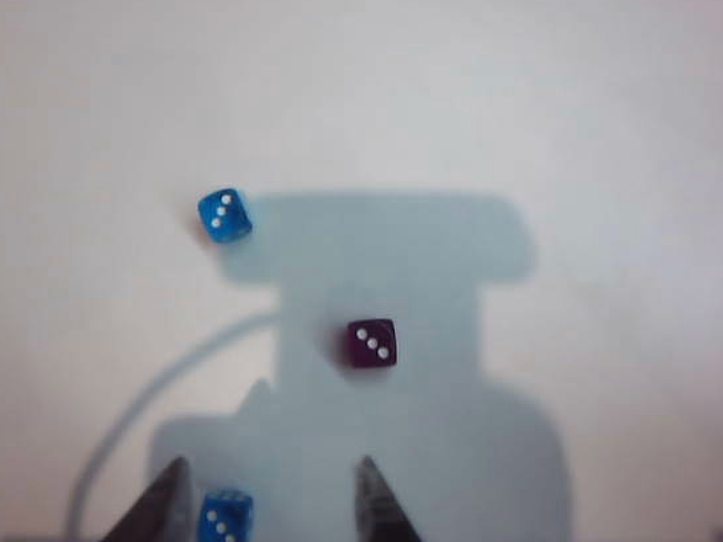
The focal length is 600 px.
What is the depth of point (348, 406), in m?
0.161
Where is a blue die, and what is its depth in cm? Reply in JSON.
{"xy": [224, 517], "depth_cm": 14.3}
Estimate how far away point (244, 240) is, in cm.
17.1
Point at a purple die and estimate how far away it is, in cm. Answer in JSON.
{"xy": [372, 345], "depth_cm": 15.1}
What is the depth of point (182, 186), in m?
0.175
